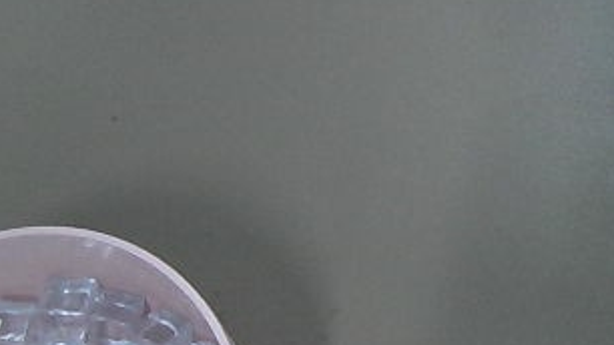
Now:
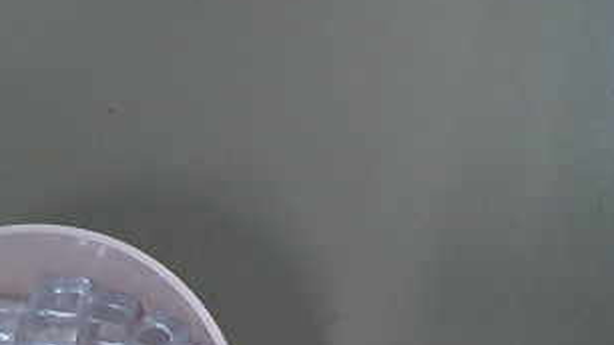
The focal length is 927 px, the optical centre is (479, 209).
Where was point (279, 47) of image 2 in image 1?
[276, 50]
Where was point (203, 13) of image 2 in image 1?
[202, 19]
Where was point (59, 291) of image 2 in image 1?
[67, 292]
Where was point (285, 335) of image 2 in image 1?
[288, 329]
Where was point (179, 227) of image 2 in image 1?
[183, 228]
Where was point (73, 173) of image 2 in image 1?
[80, 179]
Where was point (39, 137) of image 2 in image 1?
[47, 145]
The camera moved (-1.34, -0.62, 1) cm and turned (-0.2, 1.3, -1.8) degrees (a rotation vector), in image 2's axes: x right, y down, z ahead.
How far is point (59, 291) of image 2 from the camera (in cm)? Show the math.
Same point in image 1: (67, 292)
Lens distortion: small
Corrected for the turn = (67, 292) rotated by (0.2, -1.3, 1.8) degrees = (39, 276)
Shift in x = 39 - 59 = -20 px
Pixels from centre = 39 - 479 = -440 px
Depth = (focal length * move right - pixels from centre * move ahead) / shift = (927 * (-1.34) - (-440) * 1) / (-20) = (-1242.18 - (-440)) / (-20) = -802.18 / (-20) = 40.1 cm
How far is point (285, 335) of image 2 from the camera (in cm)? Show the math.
Same point in image 1: (288, 329)
Lens distortion: small
Corrected for the turn = (288, 329) rotated by (0.2, -1.3, 1.8) degrees = (262, 320)
Shift in x = 262 - 285 = -23 px
Pixels from centre = 262 - 479 = -217 px
Depth = (focal length * move right - pixels from centre * move ahead) / shift = (927 * (-1.34) - (-217) * 1) / (-23) = (-1242.18 - (-217)) / (-23) = -1025.18 / (-23) = 44.6 cm
